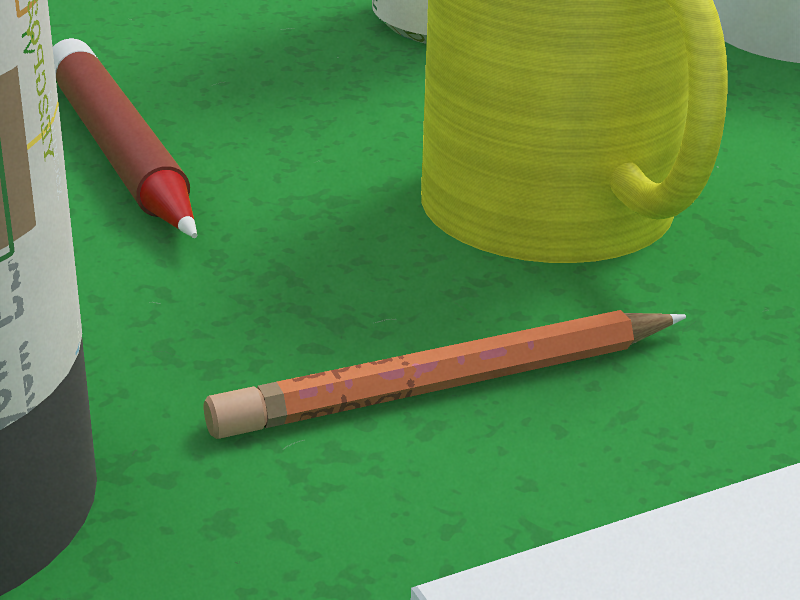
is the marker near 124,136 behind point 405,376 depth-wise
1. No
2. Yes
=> 2
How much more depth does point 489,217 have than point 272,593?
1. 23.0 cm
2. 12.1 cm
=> 2
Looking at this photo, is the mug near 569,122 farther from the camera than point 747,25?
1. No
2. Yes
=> 1
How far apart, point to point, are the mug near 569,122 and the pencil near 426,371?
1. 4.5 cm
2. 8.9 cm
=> 2
